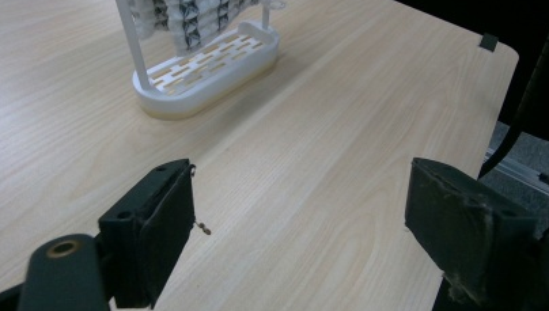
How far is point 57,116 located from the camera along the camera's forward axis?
25.7cm

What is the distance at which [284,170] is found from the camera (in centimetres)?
24.7

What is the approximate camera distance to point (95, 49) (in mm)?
319

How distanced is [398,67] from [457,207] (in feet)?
1.081

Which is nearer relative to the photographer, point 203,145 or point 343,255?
point 343,255

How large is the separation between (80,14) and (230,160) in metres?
0.289

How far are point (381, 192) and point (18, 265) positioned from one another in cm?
25.7

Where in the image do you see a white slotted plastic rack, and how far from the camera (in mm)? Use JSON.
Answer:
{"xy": [207, 65], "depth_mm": 304}

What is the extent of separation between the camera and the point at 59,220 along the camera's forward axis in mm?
202

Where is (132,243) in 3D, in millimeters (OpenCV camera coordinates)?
(-30, 19, 62)

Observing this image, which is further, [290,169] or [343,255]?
[290,169]

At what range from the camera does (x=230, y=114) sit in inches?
11.03

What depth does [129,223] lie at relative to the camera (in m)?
0.061

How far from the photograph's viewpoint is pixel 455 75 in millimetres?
361

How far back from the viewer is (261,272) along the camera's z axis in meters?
0.195

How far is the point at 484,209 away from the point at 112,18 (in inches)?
16.72

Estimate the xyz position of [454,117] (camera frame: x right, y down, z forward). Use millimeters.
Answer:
(193, -41, 312)

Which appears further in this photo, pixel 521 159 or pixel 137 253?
pixel 521 159
